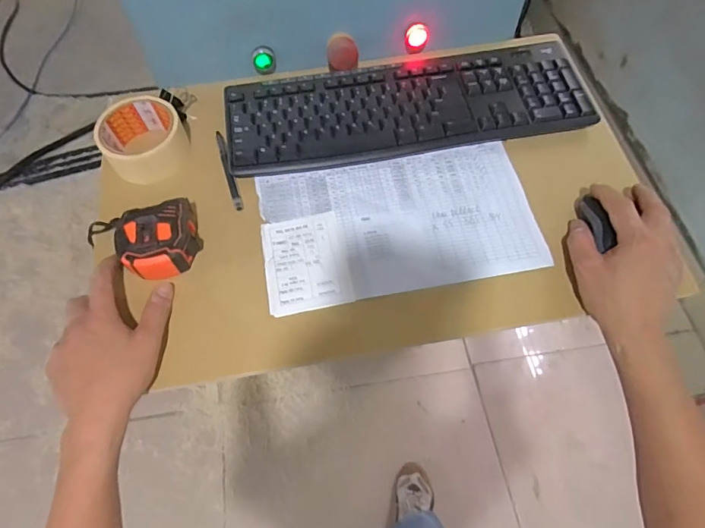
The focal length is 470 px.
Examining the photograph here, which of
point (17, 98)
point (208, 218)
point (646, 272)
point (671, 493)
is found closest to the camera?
point (671, 493)

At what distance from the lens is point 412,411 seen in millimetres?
1436

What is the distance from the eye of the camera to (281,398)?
1.461 metres

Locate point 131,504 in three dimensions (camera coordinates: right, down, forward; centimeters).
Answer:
(-66.0, 71.7, 136.3)

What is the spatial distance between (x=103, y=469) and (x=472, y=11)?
2.205 feet

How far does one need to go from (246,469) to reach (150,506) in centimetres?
30.2

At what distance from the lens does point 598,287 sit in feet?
1.453

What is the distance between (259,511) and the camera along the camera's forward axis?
1.339 meters

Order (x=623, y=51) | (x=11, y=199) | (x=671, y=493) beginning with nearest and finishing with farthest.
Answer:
(x=671, y=493), (x=623, y=51), (x=11, y=199)

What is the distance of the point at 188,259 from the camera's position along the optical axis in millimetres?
481

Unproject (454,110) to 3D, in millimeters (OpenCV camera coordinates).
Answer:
(119, -181, 554)

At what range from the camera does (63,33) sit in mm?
2178

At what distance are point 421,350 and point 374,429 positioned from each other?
283 mm

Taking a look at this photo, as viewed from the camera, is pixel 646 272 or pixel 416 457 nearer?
pixel 646 272

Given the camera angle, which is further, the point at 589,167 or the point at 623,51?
the point at 623,51

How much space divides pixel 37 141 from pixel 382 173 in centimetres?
201.2

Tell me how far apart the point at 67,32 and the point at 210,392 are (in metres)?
1.903

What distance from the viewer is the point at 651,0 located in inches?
58.76

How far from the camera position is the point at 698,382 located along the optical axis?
1.473 m

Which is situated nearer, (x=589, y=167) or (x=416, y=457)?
(x=589, y=167)

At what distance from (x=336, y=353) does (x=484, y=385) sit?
118.7cm

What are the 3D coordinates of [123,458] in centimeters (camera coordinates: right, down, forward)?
(-70.6, 59.9, 140.9)

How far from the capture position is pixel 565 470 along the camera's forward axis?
1.384m
